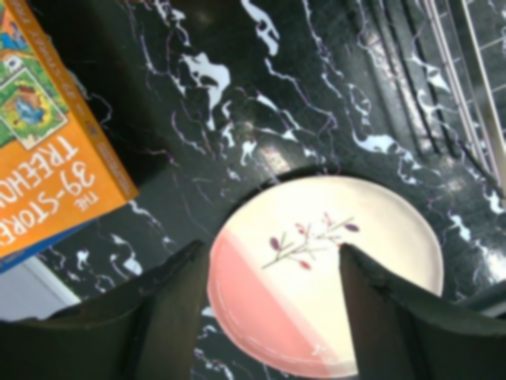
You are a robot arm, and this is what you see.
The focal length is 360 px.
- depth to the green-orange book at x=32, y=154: 0.236 metres
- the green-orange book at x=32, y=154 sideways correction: left: 0.164 metres
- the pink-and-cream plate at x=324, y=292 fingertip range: 0.192 metres
